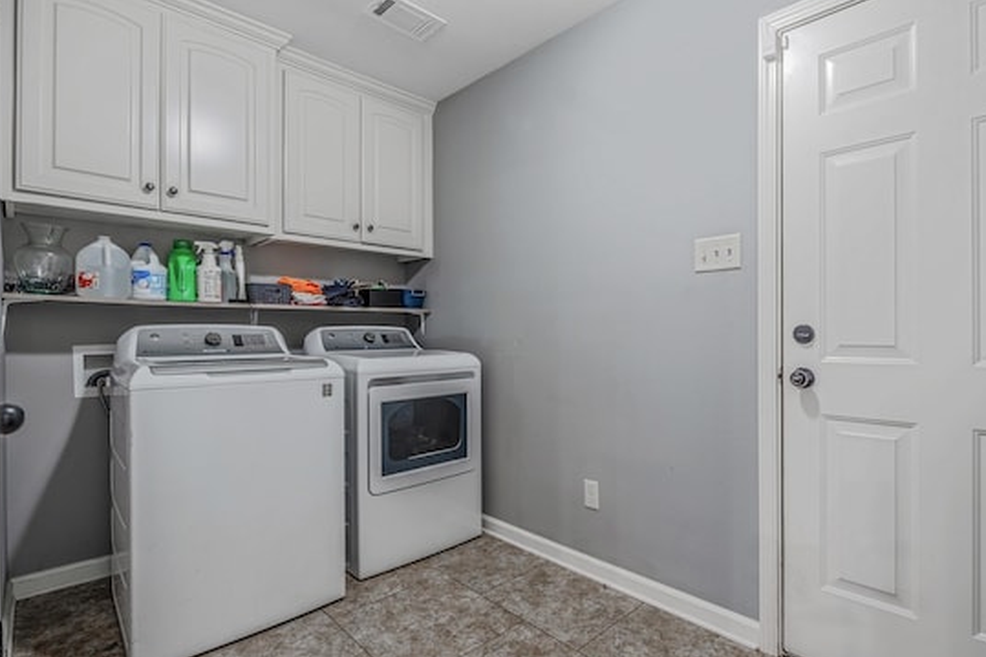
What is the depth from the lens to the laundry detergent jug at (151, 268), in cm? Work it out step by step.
Edge pixels: (148, 243), (148, 300)
Real size across the view ≈ 23.5 cm
Size in the image = 300 - 243 = 57 px
Focal length ≈ 490 px
Distance from the camera = focal length · real size / size in the image = 490 · 23.5 / 57 = 202.0 cm
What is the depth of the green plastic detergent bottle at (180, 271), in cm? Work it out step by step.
Edge pixels: (182, 239), (182, 302)
Real size across the view ≈ 27.5 cm
Size in the image = 302 - 239 = 63 px
Distance from the camera = focal length · real size / size in the image = 490 · 27.5 / 63 = 213.9 cm
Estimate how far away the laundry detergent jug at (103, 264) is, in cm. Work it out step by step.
Edge pixels: (102, 236), (102, 299)
Real size across the view ≈ 25.4 cm
Size in the image = 299 - 236 = 63 px
Distance from the camera = focal length · real size / size in the image = 490 · 25.4 / 63 = 197.6 cm
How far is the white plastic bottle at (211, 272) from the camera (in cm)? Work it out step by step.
Edge pixels: (210, 241), (210, 303)
Real size across the view ≈ 27.7 cm
Size in the image = 303 - 241 = 62 px
Distance from the camera = focal length · real size / size in the image = 490 · 27.7 / 62 = 218.9 cm
